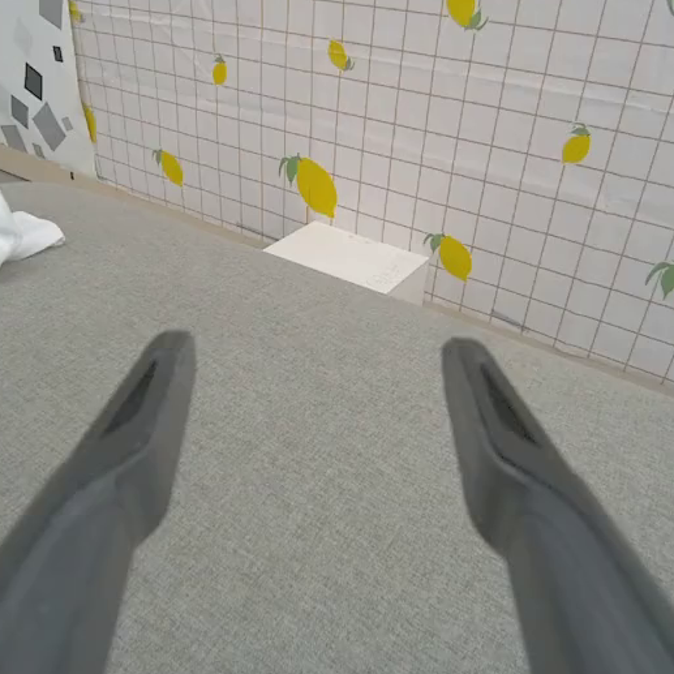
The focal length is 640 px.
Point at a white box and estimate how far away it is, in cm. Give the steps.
Pixel: (326, 248)
Edge pixels: (289, 235), (422, 280)
Span in the image = sqrt((422 - 289)^2 + (280 - 235)^2) = 140 px
Actual span ≈ 22.9 cm
Distance = focal length * actual span / span in the image = 640 * 22.9 / 140 = 104.7 cm
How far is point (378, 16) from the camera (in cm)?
88.9
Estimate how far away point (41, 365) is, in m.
0.37
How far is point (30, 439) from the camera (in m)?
0.32
